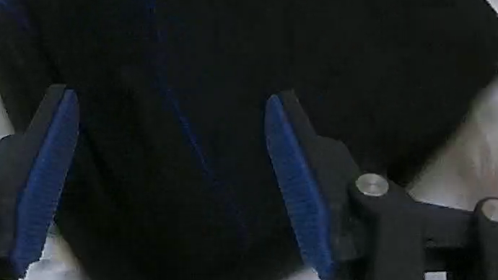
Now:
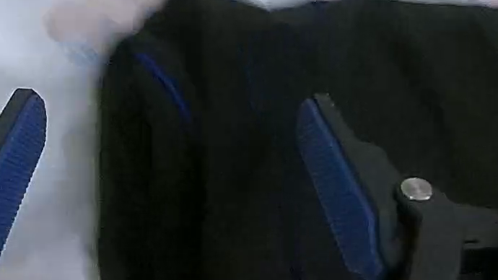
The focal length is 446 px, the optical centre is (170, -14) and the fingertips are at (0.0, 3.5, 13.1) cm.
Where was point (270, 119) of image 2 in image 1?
[133, 23]
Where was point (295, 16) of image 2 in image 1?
out of view
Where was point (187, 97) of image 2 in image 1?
[30, 19]
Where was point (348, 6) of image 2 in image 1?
out of view
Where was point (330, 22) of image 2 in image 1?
out of view
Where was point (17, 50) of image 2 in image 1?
out of view
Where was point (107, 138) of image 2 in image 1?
out of view
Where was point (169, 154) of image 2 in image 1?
[29, 65]
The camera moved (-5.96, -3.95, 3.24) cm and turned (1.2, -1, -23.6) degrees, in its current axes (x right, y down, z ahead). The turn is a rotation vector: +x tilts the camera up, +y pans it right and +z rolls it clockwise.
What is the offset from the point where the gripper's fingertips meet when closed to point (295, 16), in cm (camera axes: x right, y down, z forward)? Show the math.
Same point in image 1: out of view, so can't triangulate
Estimated depth ≈ 17.6 cm
Right of the camera ≈ 5.1 cm
Down from the camera ≈ 1.2 cm
From the fingertips = (right, down, depth) - fingertips = (5.1, 1.2, 17.6) - (0.0, 3.5, 13.1) = (5.1, -2.3, 4.5) cm
Is that point where the fingertips would close? no
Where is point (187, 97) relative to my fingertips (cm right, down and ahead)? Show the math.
Same point in image 1: (30, 19)
Lens distortion: small
With the camera's turn undone = (30, 19) rotated by (-1.2, 1, 23.6) degrees = (35, -29)
Disparity in x = 35 - 187 = -152 px
Pixels from centre = 35 - 170 = -135 px
Depth = (focal length * move right - pixels from centre * move ahead) / disparity = (446 * (-5.96) - (-135) * 3.24) / (-152) = (-2658.16 - (-437.4)) / (-152) = -2220.76 / (-152) = 14.6 cm
Right of the camera = (x - centre x) * depth / focal length = (187 - 170) * 14.6 / 446 = 0.6 cm
Down from the camera = (y - centre y) * depth / focal length = (97 - (-14)) * 14.6 / 446 = 3.6 cm
From the fingertips = (right, down, depth) - fingertips = (0.6, 3.6, 14.6) - (0.0, 3.5, 13.1) = (0.6, 0.1, 1.5) cm
Is that point where the fingertips would close? maybe
